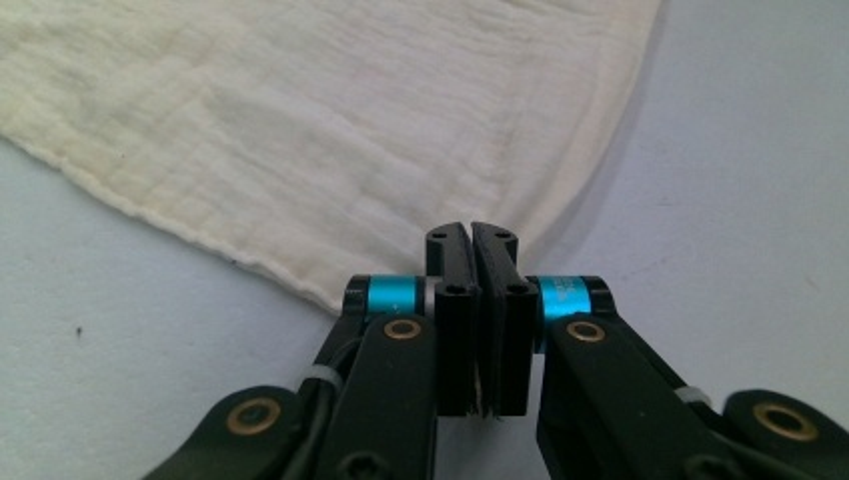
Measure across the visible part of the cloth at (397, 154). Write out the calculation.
Real size ≈ 17.2 cm
Edges: (31, 154), (601, 154)
Size in pixels = 601 − 31 = 570 px
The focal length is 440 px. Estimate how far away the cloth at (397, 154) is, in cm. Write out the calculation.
Distance from the camera = focal length × real size / size in pixels = 440 × 17.2 / 570 = 13.3 cm
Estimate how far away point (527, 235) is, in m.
0.12
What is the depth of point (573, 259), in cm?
11.7
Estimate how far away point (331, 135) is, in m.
0.14
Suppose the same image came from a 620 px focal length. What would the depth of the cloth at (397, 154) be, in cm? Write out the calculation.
Distance from the camera = focal length × real size / size in pixels = 620 × 17.2 / 570 = 18.7 cm
